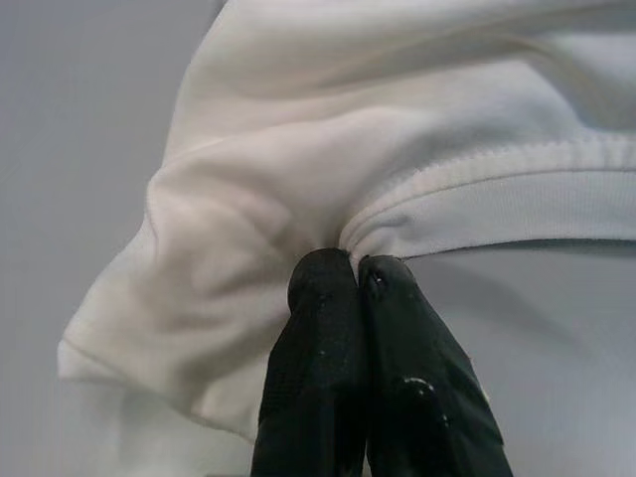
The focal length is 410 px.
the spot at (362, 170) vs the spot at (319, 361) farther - The spot at (362, 170).
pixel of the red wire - No red wire in this image.
